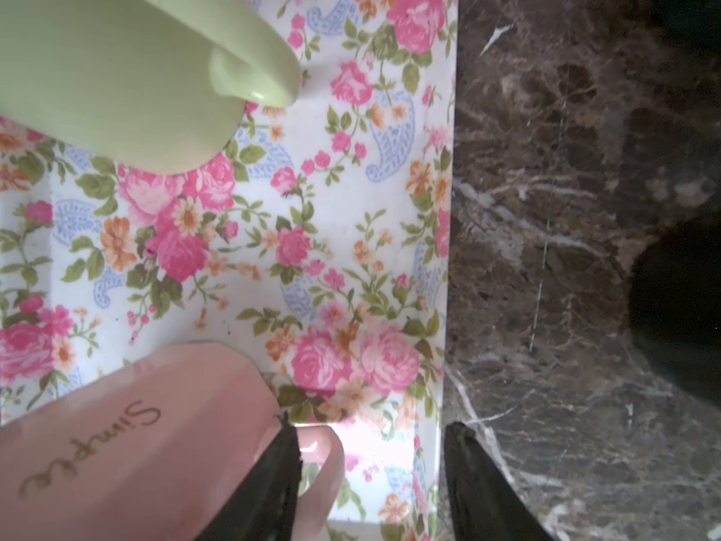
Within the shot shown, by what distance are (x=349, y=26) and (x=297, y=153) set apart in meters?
0.059

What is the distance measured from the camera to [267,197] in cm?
14.7

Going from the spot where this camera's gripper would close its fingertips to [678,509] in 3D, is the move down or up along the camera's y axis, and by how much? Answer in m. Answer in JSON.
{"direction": "down", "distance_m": 0.055}

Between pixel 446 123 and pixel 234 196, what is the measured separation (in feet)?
0.339

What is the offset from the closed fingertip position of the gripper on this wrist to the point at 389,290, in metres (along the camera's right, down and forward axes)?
(0.010, -0.041, 0.048)

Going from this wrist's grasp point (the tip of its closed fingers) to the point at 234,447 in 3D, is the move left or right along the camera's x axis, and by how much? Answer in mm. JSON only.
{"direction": "left", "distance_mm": 51}

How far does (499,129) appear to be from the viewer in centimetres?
13.8

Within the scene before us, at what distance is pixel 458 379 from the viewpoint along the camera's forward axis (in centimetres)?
14.5

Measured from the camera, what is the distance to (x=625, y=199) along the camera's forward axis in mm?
133

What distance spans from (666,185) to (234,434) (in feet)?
0.685

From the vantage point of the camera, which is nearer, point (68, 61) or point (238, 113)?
point (68, 61)

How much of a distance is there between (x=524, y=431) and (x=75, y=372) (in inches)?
9.10

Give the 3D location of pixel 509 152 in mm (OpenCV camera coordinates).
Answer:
(69, -51, 138)

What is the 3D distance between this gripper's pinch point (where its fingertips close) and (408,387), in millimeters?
53

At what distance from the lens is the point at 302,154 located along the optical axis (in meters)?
0.145

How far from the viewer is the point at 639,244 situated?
0.437 feet

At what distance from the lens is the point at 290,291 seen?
5.87 inches

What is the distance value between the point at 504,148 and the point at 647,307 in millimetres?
90

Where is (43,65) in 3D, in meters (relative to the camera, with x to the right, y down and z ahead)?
(-0.083, -0.050, 0.082)

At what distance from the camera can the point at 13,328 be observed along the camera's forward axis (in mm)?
158

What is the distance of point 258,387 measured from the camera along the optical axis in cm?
14.5

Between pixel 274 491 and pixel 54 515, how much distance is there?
4.8 cm

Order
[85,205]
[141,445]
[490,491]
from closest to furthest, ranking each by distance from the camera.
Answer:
1. [490,491]
2. [141,445]
3. [85,205]

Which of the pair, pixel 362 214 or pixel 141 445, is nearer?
pixel 141 445

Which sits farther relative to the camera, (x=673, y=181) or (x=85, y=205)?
(x=85, y=205)

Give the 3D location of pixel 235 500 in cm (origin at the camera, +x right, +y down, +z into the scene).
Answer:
(-2.7, 4.6, 6.6)

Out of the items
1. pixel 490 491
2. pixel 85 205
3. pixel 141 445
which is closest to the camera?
pixel 490 491
